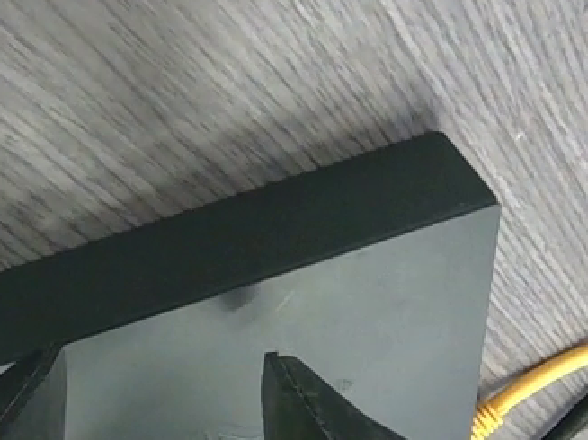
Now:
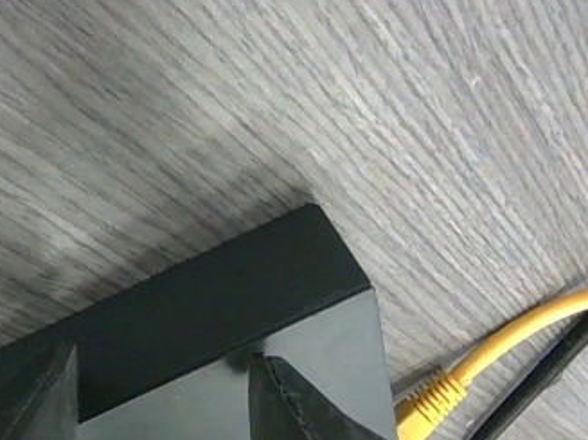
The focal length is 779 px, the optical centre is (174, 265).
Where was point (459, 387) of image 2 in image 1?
[496, 415]
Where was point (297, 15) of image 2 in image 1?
[365, 70]
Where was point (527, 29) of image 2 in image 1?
[567, 93]
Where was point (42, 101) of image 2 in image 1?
[147, 130]
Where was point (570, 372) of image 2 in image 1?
out of view
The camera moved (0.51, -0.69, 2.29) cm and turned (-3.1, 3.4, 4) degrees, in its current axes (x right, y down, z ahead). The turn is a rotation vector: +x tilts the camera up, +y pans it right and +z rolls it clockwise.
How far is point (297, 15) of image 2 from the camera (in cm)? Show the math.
Match in image 1: (365, 70)
Lens distortion: small
Without the rotation = (365, 70) rotated by (3.1, -3.4, -4) degrees = (304, 16)
Disparity in x = 304 − 297 = 7 px, too small to triangulate
Depth ≈ 12.8 cm
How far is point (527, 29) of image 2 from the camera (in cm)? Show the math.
Match in image 1: (567, 93)
Lens distortion: small
Without the rotation = (567, 93) rotated by (3.1, -3.4, -4) degrees = (502, 28)
Disparity in x = 502 − 527 = -25 px
Pixels from centre = 502 − 174 = 328 px
Depth = (focal length × move right − pixels from centre × move ahead) / disparity = (779 × 0.51 − 328 × 2.29) / (-25) = (397.29 − 751.12) / (-25) = -353.83 / (-25) = 14.2 cm
